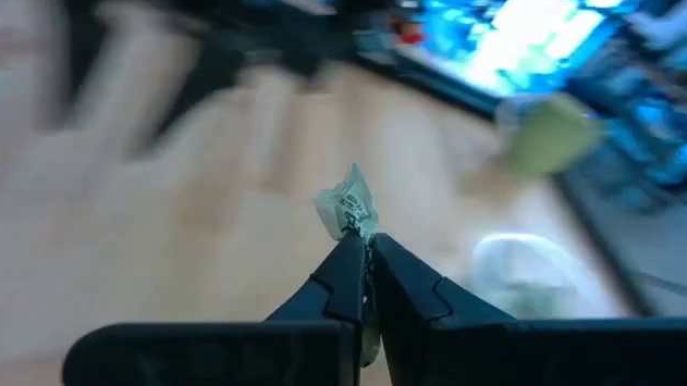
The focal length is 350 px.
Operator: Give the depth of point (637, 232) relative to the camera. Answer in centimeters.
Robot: 260.1 cm
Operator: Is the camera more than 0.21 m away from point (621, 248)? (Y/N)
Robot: Y
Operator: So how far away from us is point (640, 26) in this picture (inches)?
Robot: 127.4 in
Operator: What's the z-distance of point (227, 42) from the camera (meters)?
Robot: 0.175 m
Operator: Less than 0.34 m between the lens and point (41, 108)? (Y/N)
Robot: Y
